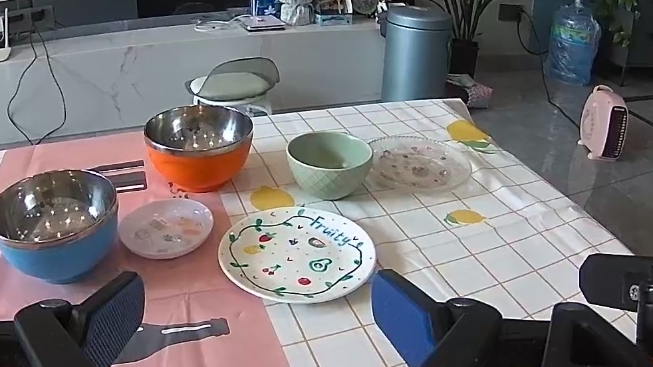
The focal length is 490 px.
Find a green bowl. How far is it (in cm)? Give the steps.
Location: (319, 175)
Edge pixels: (289, 165), (371, 165)
Size in pixels = 371 - 289 = 82 px
True size ≈ 8.6 cm
Distance from the camera = focal length · true size / size in pixels = 490 · 8.6 / 82 = 51.4 cm
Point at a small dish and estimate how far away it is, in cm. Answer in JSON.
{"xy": [167, 229], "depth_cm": 48.7}
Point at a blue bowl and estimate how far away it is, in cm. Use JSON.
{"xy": [60, 220], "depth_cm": 43.8}
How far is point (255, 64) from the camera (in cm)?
139.4
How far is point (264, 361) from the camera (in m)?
0.339
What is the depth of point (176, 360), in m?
0.340
